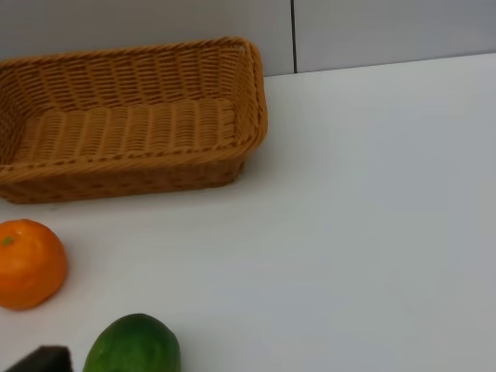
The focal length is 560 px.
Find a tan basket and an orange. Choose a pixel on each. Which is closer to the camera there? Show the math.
Tan basket: at (164, 118), depth ≈ 61.9 cm
Orange: at (20, 257), depth ≈ 44.0 cm
Compare the depths: 44.0 < 61.9
Closer to the camera: orange
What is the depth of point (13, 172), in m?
0.48
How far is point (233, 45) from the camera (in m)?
0.62
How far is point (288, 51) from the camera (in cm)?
64.4
